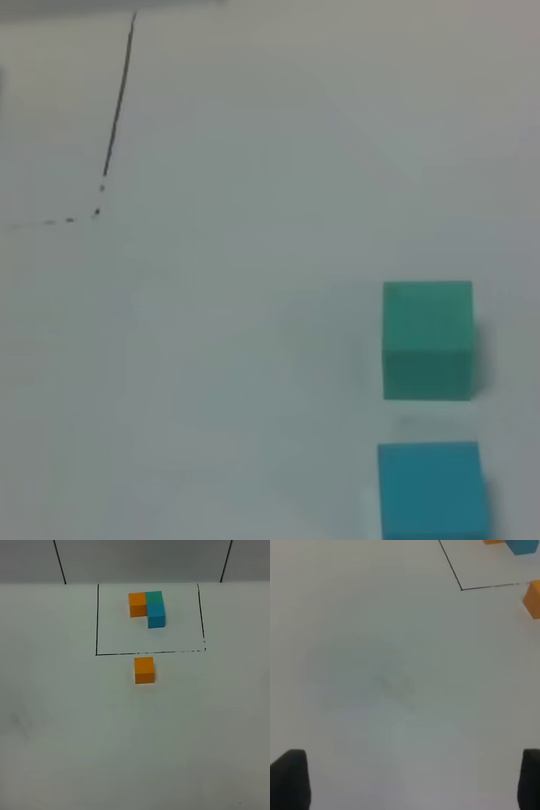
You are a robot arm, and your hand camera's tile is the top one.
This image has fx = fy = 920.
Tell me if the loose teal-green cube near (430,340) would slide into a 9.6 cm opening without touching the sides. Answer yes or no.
yes

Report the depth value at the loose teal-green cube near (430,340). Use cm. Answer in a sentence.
The z-distance from the camera to the loose teal-green cube near (430,340) is 40 cm.

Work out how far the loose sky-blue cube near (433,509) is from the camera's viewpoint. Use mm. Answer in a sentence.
From the viewpoint of this photo, the loose sky-blue cube near (433,509) is 352 mm away.

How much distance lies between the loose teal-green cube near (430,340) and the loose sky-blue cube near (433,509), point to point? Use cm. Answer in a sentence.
Between the loose teal-green cube near (430,340) and the loose sky-blue cube near (433,509), the distance is 8 cm.

